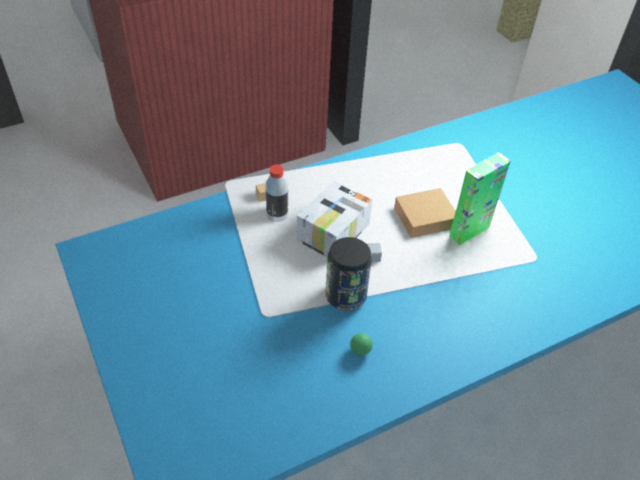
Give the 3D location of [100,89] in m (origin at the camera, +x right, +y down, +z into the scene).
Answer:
(-0.982, -0.673, 3.029)

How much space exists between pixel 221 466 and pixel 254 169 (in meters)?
1.686

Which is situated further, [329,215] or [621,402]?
[621,402]

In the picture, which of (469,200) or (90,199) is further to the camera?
(90,199)

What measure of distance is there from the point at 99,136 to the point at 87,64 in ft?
1.822

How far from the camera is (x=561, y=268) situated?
1441mm

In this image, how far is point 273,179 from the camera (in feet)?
4.678

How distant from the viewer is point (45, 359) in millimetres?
2069

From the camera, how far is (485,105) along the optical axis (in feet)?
9.990

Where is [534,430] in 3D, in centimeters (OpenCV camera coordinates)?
(62.1, 55.2, 196.2)

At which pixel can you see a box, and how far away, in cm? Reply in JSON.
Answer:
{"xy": [333, 217], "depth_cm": 140.8}

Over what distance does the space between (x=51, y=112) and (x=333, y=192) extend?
6.288 feet

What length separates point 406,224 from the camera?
4.885ft

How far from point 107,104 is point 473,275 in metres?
2.089

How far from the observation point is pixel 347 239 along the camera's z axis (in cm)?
129.1

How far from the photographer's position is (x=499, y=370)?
1263 mm

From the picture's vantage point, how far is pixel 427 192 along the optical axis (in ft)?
5.024

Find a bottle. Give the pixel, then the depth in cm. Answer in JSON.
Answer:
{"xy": [277, 195], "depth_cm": 144.3}

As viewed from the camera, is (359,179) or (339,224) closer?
(339,224)
